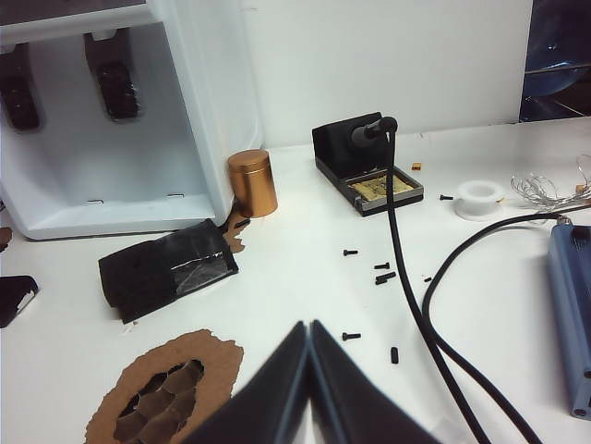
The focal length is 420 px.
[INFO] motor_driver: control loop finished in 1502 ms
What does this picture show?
It shows a white work surface with a soldering iron in a stand, a copper-coloured can, small dark screws, a black cable and other bits and pieces, with a blurry dark gripper at the bottom edge.
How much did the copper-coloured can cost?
I can't tell its price from a photo.
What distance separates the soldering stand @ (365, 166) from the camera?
51.2 cm
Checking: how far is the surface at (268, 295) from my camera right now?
35.8 cm
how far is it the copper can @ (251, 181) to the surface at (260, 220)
4.5 cm
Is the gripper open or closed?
It looks closed, as its dark fingers come together at the tip.
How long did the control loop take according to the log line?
1502 ms
